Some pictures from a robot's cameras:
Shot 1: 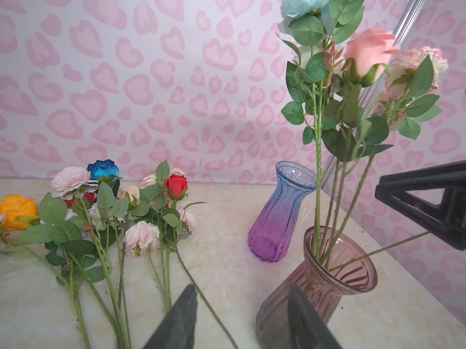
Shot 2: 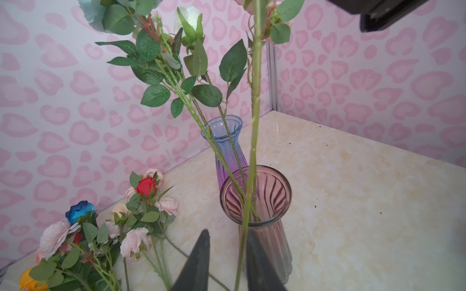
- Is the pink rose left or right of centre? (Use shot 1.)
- right
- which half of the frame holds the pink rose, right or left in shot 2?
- left
